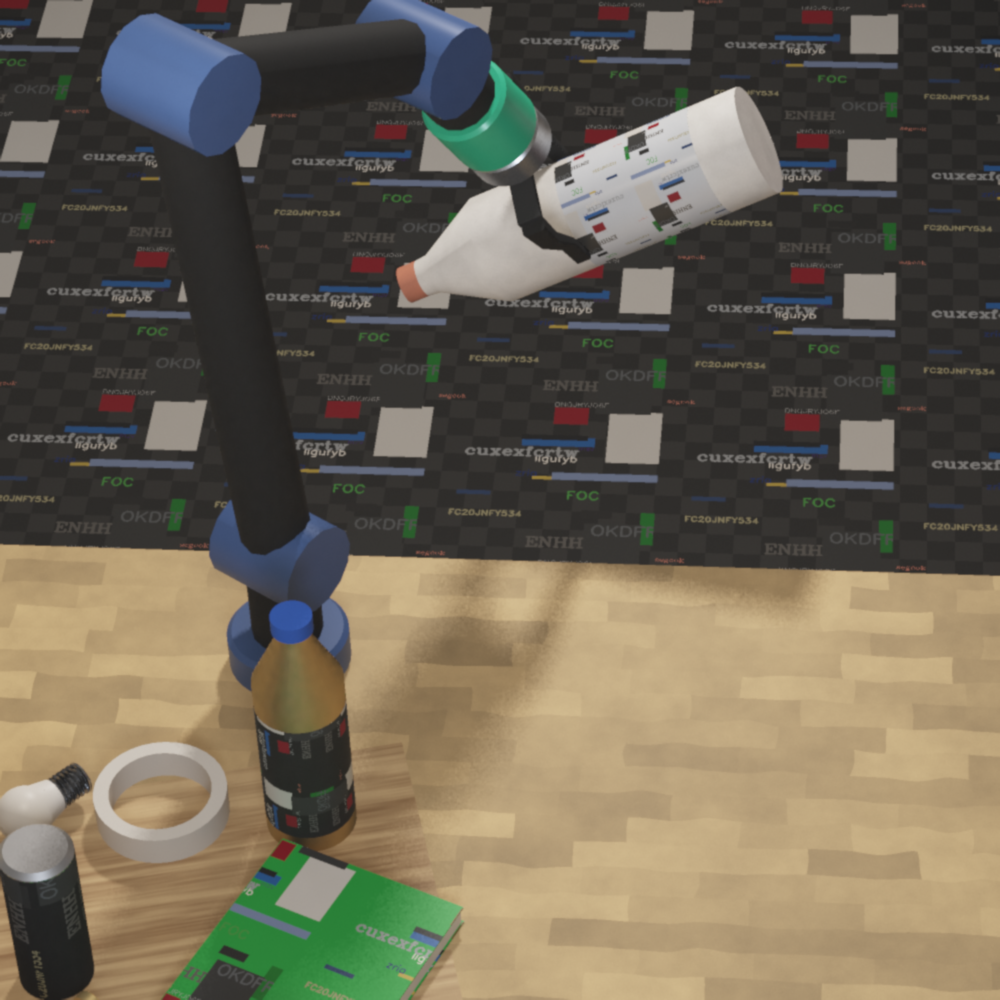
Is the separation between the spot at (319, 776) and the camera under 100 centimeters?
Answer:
no
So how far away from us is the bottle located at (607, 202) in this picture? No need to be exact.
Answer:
I'd say 290 centimeters.
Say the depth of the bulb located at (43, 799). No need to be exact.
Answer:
It's about 274 centimeters away.
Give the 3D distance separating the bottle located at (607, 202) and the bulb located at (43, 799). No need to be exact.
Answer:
The distance is about 63 centimeters.
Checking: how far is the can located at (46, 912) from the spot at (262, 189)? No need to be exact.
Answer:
Estimated: 193 centimeters.
